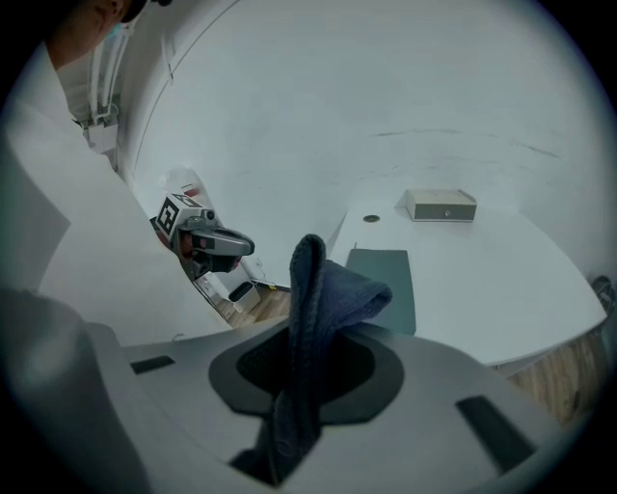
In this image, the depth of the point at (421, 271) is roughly 27.0 cm.
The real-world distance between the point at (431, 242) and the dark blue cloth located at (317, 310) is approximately 41.8 cm.
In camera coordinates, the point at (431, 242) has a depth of 33.2 cm.
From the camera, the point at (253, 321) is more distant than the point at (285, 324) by 97.9 cm.
